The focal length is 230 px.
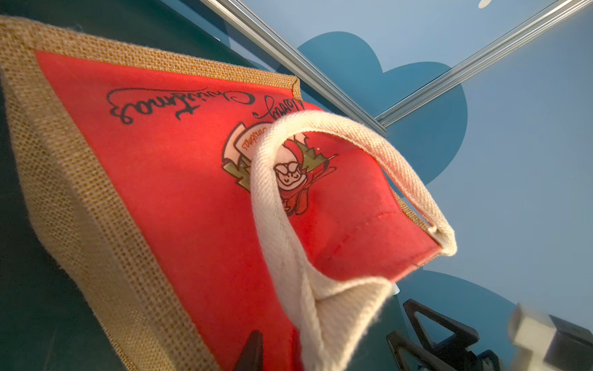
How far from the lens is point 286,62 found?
484 millimetres

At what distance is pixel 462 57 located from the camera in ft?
1.96

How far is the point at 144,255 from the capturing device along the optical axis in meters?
0.10

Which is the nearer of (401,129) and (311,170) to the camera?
(311,170)

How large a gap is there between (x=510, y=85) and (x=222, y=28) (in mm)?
663

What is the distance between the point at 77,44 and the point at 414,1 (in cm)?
54.0

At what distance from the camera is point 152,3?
0.34 m

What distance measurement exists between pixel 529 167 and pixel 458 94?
23.2cm

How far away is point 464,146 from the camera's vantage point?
2.023 feet

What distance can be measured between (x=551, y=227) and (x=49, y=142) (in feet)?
2.55

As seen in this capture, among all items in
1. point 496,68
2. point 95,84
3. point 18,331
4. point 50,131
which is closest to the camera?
point 50,131

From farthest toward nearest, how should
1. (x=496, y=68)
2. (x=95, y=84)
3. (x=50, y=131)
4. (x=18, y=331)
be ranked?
1. (x=496, y=68)
2. (x=18, y=331)
3. (x=95, y=84)
4. (x=50, y=131)

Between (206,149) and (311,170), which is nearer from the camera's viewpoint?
(206,149)

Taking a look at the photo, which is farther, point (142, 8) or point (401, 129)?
point (401, 129)

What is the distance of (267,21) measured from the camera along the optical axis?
0.44 meters

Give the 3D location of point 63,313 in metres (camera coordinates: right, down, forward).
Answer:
(-0.193, 0.099, 0.175)

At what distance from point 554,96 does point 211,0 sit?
2.352ft

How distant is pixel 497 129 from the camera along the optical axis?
578 millimetres

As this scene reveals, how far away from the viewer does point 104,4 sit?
282mm

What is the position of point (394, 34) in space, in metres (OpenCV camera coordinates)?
(0.210, -0.303, 0.507)

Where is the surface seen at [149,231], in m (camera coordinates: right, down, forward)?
(-0.071, 0.021, 0.106)

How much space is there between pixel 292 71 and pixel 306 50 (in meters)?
0.05

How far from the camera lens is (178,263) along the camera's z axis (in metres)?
0.11
